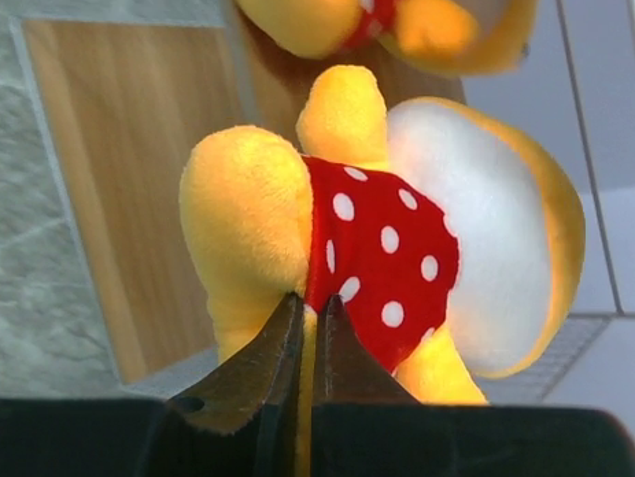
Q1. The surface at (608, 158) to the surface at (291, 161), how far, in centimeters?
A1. approx. 67.6 cm

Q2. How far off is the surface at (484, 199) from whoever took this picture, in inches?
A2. approx. 7.0 in

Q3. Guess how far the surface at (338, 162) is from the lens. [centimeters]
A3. approx. 17.8 cm

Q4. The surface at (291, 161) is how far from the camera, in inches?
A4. approx. 5.4 in

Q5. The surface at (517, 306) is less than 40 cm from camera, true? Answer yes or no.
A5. yes

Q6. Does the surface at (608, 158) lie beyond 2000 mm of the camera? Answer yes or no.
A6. no

